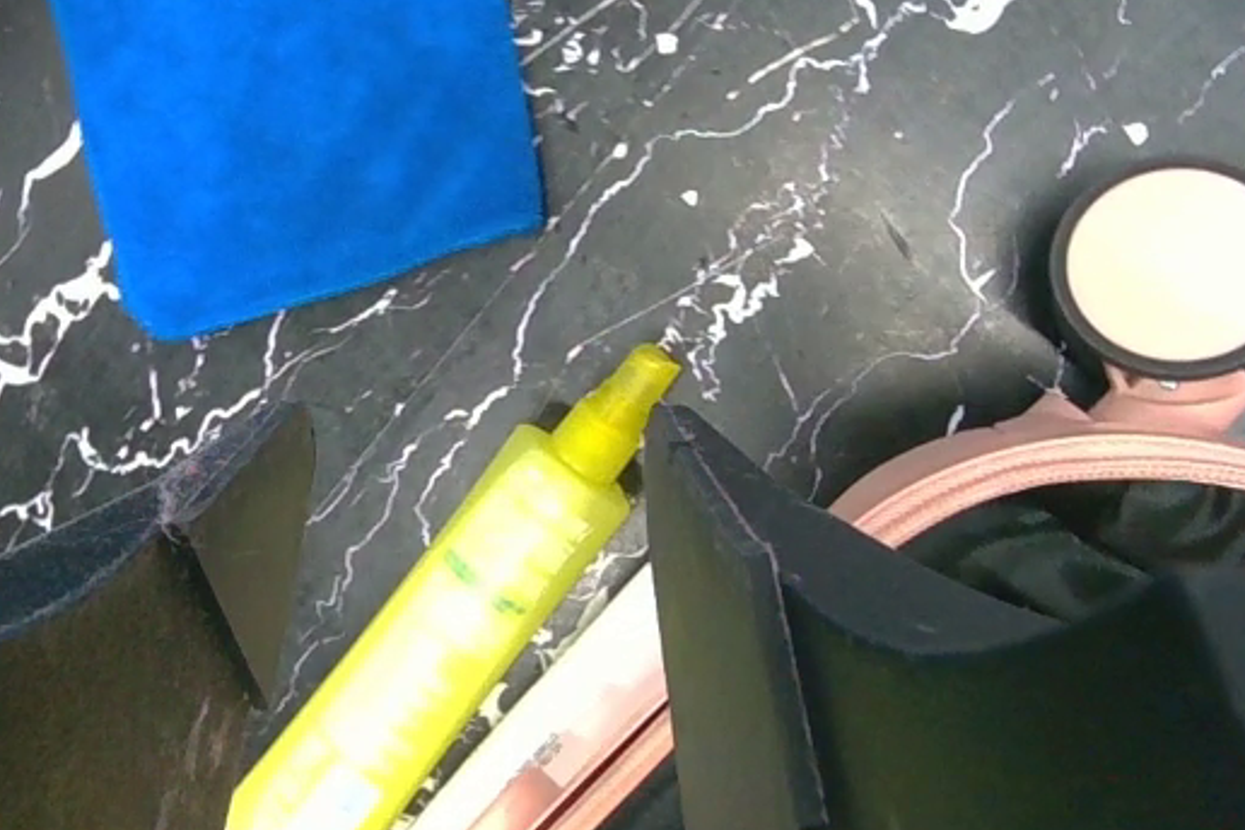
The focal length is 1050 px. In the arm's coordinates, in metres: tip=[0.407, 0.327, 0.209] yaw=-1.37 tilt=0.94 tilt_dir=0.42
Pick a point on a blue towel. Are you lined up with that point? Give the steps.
Blue towel: at (278, 1)
Going straight down, the gripper lands at: (663, 378)
Error right in the image ≈ -0.123 m
Error up in the image ≈ 0.124 m
Image right, in the arm's axes = (cos(yaw), sin(yaw)) = (cos(-1.37), sin(-1.37)) = (0.199, -0.980)
Image up, in the arm's axes = (-sin(yaw), cos(yaw)) = (0.980, 0.199)
Move = error right * image right + error up * image up = -0.123 * (0.199, -0.980) + 0.124 * (0.980, 0.199) = (0.097, 0.145) m
Goal = tip + move = (0.407, 0.327) + (0.097, 0.145) = (0.504, 0.472) m
Distance to move = sqrt(0.097^2 + 0.145^2) = 0.174 m
Lined up (within 0.02 m)? 0.174 >= 0.02, so no
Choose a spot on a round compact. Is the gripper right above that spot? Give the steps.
Round compact: at (1181, 254)
Going straight down, the gripper lands at: (663, 378)
Error right in the image ≈ 0.130 m
Error up in the image ≈ 0.031 m
Image right, in the arm's axes = (cos(yaw), sin(yaw)) = (cos(-1.37), sin(-1.37)) = (0.199, -0.980)
Image up, in the arm's axes = (-sin(yaw), cos(yaw)) = (0.980, 0.199)
Move = error right * image right + error up * image up = 0.130 * (0.199, -0.980) + 0.031 * (0.980, 0.199) = (0.056, -0.121) m
Goal = tip + move = (0.407, 0.327) + (0.056, -0.121) = (0.463, 0.206) m
Distance to move = sqrt(0.056^2 + (-0.121)^2) = 0.133 m
Lined up (within 0.02 m)? 0.133 >= 0.02, so no
